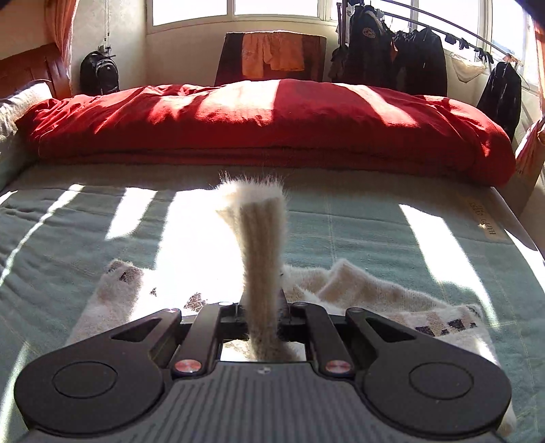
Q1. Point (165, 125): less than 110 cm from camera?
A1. yes

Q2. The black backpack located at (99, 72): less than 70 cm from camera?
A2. no

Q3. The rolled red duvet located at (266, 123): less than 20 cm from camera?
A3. no

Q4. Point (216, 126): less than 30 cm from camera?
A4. no

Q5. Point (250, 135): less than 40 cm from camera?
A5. no

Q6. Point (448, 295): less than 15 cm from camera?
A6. no

